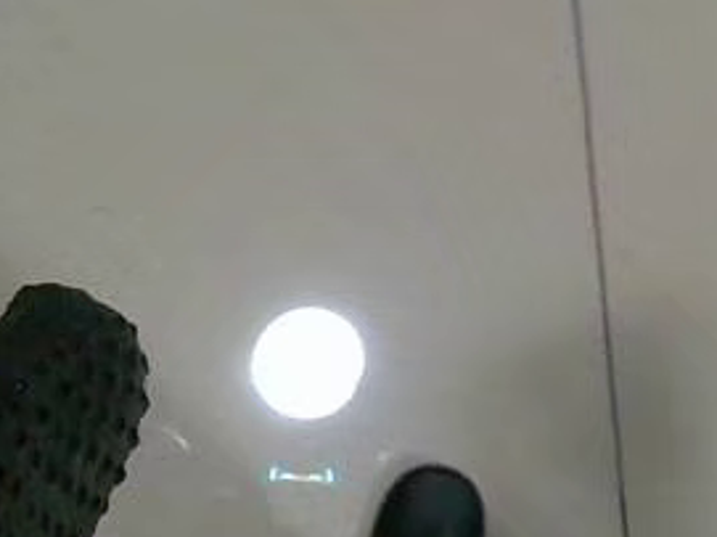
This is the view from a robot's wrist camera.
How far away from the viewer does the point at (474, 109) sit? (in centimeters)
63.4cm
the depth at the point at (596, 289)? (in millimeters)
618mm
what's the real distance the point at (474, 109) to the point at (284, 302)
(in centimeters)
16.2cm
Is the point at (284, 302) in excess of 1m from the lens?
No
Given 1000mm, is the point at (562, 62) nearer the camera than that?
Yes
